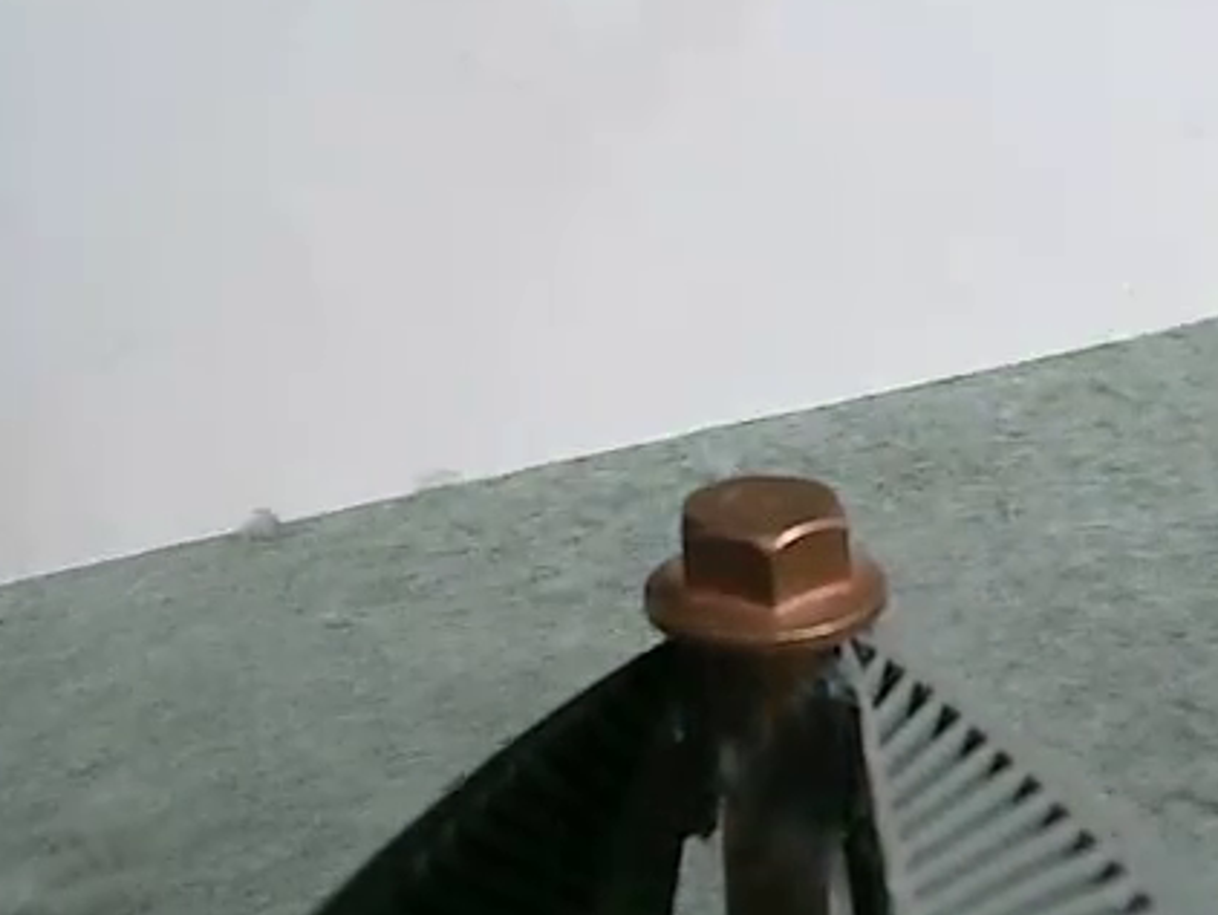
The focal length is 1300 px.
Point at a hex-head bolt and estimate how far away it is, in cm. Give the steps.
Location: (766, 575)
Opposite edges: (766, 477), (766, 650)
Apparent size = 650 - 477 = 173 px
Real size: about 1.5 cm
Distance from the camera = focal length * real size / apparent size = 1300 * 1.5 / 173 = 11.3 cm
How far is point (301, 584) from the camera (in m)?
0.418
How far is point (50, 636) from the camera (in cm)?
40.4
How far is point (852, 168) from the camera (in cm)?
47.4
